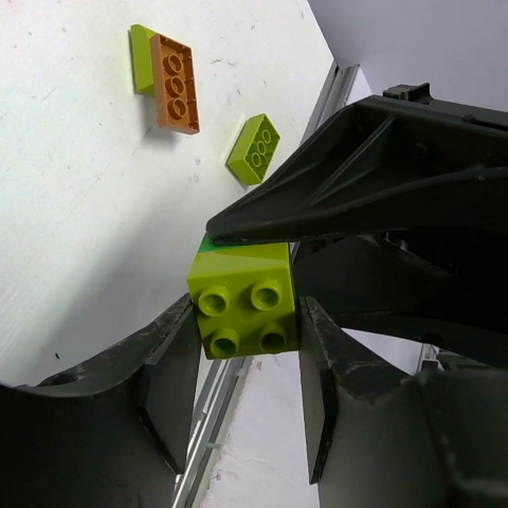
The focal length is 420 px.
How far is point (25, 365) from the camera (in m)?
0.23
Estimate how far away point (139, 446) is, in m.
0.07
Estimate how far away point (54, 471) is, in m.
0.05
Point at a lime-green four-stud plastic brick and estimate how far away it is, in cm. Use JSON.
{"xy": [241, 291], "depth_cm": 12.7}
